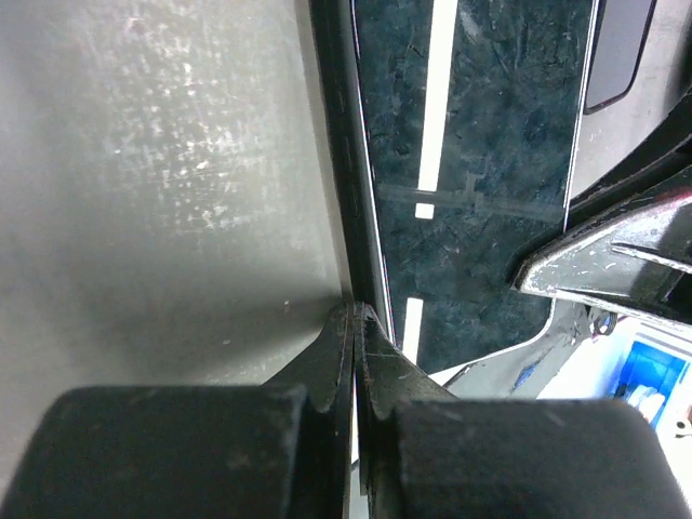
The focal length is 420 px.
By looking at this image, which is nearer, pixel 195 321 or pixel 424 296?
pixel 195 321

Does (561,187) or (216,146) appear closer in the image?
(216,146)

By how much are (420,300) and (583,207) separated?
0.072 metres

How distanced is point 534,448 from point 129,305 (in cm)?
9.1

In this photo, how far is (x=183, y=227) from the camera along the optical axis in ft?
0.321

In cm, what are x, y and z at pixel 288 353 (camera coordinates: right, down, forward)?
(-2.1, 3.0, 13.8)

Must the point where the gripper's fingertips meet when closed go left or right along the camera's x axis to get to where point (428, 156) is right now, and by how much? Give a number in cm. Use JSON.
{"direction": "right", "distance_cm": 2.3}

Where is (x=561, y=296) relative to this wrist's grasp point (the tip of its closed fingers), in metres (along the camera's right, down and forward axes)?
(0.080, -0.005, 0.012)

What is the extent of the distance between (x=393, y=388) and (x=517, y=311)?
0.107m

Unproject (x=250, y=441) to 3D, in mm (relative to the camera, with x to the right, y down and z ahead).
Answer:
(-8, 14, 32)

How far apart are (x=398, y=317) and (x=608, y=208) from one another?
0.290ft

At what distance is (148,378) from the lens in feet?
0.344

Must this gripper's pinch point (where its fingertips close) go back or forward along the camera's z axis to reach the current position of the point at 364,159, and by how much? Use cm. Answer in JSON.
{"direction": "back", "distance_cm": 2.4}

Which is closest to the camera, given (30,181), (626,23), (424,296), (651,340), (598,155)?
(30,181)

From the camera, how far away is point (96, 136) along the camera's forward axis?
80 millimetres

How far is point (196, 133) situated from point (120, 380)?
61 mm

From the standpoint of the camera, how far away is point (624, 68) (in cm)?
23.5

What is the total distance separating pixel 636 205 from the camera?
150 millimetres

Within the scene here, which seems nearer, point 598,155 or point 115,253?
point 115,253

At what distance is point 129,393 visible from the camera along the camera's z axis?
0.114 feet

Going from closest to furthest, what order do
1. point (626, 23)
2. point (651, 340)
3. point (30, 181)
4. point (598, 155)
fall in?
point (30, 181)
point (626, 23)
point (598, 155)
point (651, 340)

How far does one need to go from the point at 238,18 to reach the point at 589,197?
5.50 inches

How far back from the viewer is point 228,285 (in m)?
0.113

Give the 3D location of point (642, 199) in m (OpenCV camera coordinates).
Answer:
(0.105, -0.022, 0.151)

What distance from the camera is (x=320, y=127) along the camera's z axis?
0.381 ft

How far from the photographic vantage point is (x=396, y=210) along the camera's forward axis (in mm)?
136

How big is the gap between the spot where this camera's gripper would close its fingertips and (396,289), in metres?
0.017
